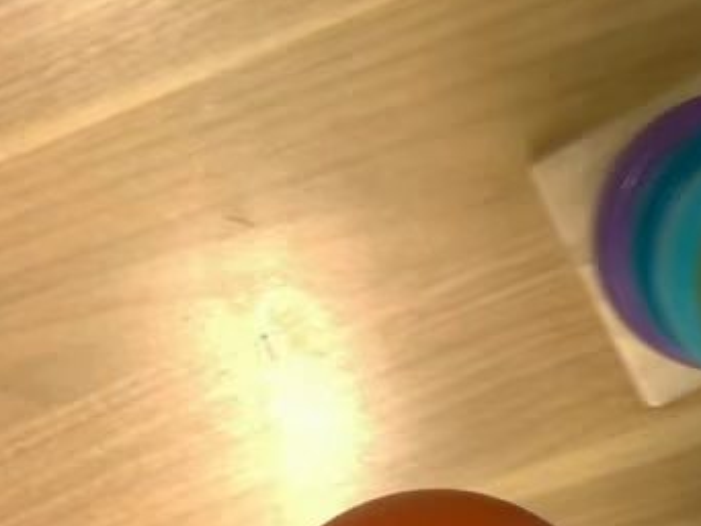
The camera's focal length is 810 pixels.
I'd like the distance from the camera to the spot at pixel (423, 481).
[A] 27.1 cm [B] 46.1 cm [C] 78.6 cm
A
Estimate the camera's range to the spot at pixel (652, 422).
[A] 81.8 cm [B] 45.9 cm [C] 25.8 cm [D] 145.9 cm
C
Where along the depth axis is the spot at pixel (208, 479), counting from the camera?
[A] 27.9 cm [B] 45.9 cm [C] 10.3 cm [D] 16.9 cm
A
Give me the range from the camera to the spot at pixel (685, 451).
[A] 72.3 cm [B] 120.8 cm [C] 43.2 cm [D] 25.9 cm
D
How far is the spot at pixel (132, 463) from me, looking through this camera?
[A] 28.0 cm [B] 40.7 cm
A
